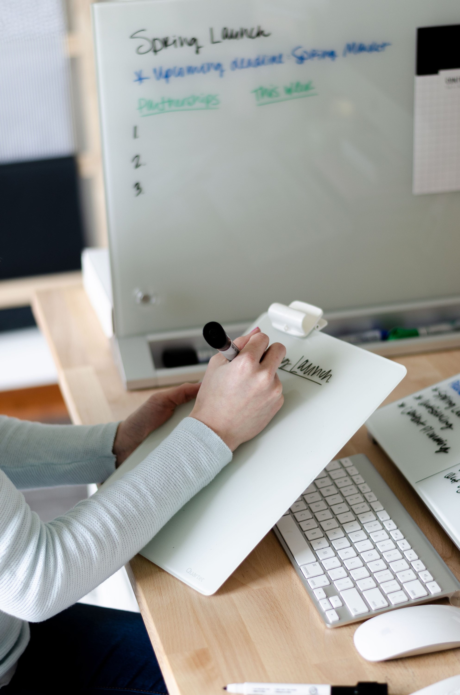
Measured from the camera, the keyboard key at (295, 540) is 1063 mm away.
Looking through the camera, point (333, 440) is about 1050 mm away.
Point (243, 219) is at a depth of 1476 mm.
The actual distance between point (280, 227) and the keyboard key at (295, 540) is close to 588 mm.
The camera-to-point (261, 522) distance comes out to 1027 mm.
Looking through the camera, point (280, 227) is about 1494 mm away.
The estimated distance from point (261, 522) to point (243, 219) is 591 mm.
